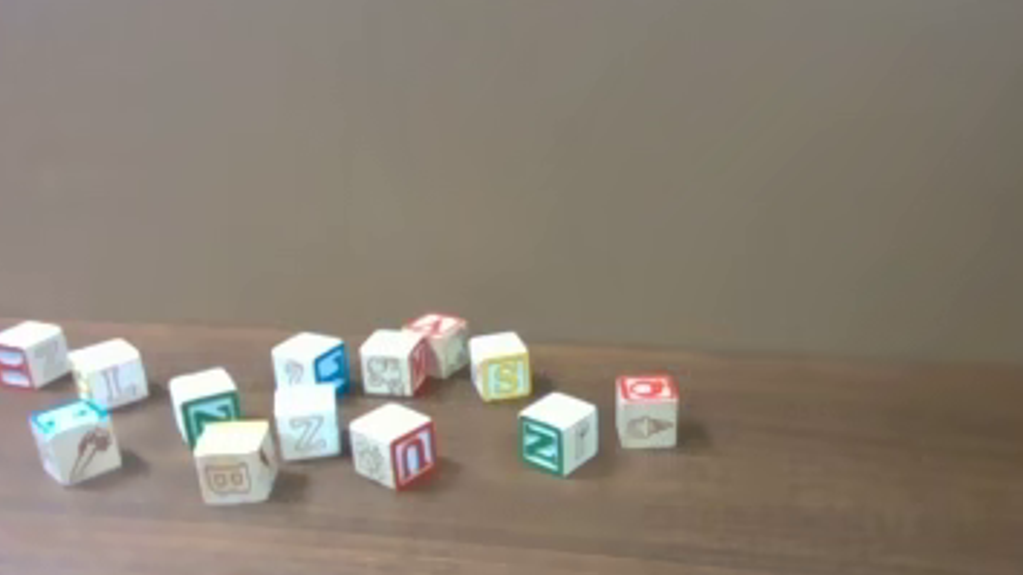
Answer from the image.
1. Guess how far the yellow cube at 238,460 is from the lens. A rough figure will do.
It's roughly 18 in from the lens.
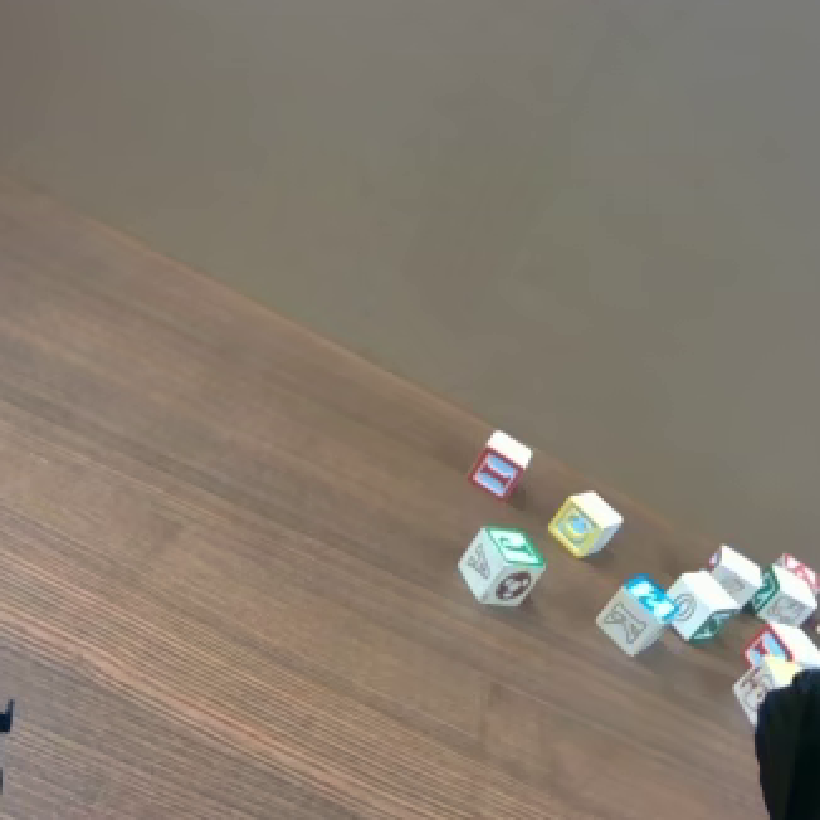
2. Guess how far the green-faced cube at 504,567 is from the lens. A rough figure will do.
It's roughly 17 in from the lens.
